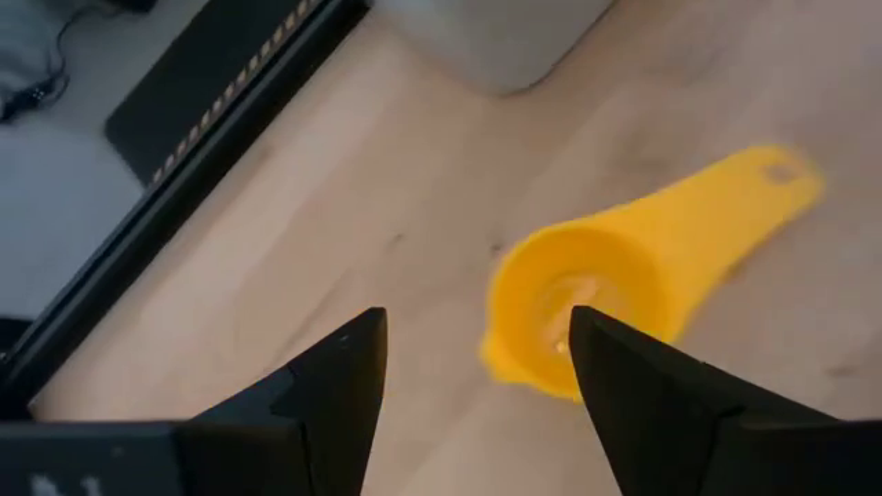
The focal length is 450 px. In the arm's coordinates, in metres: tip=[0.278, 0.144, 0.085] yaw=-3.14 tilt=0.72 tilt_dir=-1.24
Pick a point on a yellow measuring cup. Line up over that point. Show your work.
Yellow measuring cup: at (636, 261)
Going straight down, the gripper lands at: (516, 354)
Error right in the image ≈ 0.044 m
Error up in the image ≈ 0.031 m
Image right, in the arm's axes = (cos(yaw), sin(yaw)) = (cos(-3.14), sin(-3.14)) = (-1.000, -0.002)
Image up, in the arm's axes = (-sin(yaw), cos(yaw)) = (0.002, -1.000)
Move = error right × image right + error up × image up = 0.044 × (-1.000, -0.002) + 0.031 × (0.002, -1.000) = (-0.044, -0.031) m
Goal = tip + move = (0.278, 0.144) + (-0.044, -0.031) = (0.234, 0.113) m
Length of the move = √((-0.044)² + (-0.031)²) = 0.054 m
Already lined up (within 0.02 m)? 0.054 ≥ 0.02, so no
